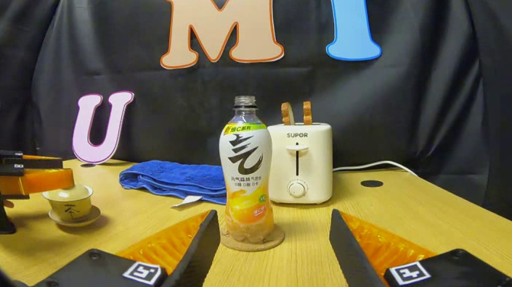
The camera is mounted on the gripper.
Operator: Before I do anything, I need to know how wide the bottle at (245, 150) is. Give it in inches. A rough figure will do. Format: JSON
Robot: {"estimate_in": 2}
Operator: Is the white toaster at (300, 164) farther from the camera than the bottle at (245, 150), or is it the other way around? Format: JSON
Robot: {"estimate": "white toaster"}
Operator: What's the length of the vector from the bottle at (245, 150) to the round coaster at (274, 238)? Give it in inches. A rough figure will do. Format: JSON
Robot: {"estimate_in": 6}
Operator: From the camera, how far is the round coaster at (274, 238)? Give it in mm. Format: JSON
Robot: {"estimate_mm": 273}
